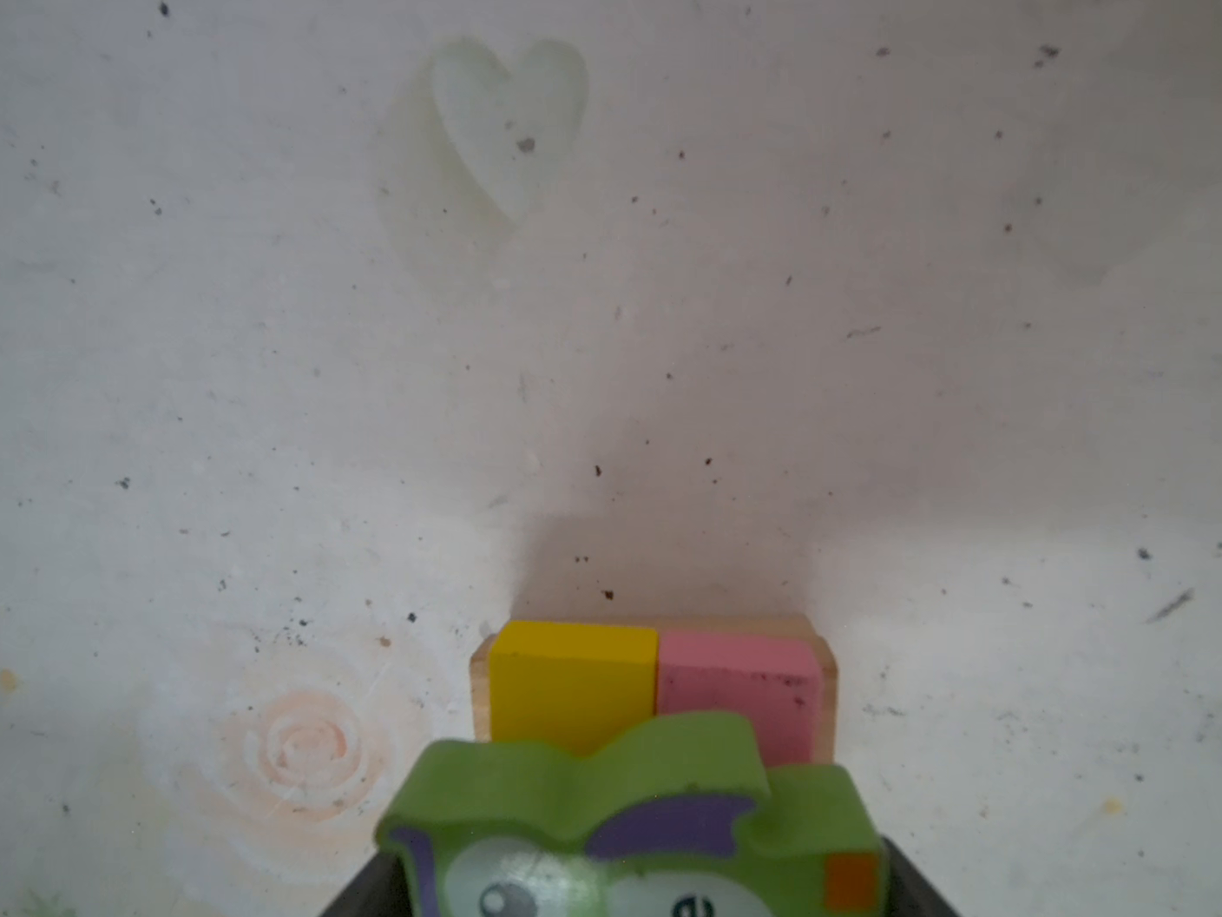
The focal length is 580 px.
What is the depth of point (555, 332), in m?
0.133
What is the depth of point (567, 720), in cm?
10.5
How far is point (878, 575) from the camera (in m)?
0.140
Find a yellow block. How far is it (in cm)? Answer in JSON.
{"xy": [571, 675], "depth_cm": 10.4}
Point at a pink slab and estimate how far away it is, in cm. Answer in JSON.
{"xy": [756, 675], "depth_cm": 10.1}
